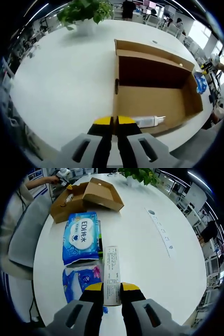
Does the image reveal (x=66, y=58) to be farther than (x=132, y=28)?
No

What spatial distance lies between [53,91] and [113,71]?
0.229 meters

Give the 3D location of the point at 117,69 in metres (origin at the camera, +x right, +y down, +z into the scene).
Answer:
(0.004, -0.027, 0.143)

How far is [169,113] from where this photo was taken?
174mm

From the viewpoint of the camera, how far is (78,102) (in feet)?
0.615

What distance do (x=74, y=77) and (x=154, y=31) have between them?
83.1 centimetres

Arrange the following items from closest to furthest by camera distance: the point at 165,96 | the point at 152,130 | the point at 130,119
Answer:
the point at 130,119, the point at 152,130, the point at 165,96

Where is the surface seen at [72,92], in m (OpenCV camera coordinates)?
(-0.131, 0.027, 0.202)

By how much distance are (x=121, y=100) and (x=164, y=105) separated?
14.2 cm

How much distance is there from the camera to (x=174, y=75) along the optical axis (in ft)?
0.621

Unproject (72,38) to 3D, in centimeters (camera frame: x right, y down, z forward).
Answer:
(-30.2, -32.2, 39.3)

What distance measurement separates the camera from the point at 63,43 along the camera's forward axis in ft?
1.201

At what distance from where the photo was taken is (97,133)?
0.215 ft

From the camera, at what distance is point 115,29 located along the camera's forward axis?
0.461 m

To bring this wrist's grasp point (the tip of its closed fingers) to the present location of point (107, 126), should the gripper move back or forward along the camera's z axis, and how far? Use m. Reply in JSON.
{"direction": "back", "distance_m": 0.046}

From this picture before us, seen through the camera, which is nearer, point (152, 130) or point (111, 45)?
point (152, 130)

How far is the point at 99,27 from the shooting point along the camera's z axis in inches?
19.40

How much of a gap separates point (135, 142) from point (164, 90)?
224 mm

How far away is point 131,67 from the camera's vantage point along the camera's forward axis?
0.181m

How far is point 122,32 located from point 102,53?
30.2 cm

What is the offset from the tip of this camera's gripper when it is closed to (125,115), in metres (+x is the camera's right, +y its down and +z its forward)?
(0.029, 0.030, 0.047)

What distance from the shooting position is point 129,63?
172 mm

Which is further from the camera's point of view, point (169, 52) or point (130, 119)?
point (169, 52)

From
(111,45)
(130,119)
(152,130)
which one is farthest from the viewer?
(111,45)

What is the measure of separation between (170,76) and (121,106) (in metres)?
0.187

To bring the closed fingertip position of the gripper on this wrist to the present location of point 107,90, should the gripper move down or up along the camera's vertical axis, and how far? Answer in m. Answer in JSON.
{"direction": "up", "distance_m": 0.029}

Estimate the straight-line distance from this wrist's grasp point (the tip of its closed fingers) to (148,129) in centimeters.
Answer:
9.7
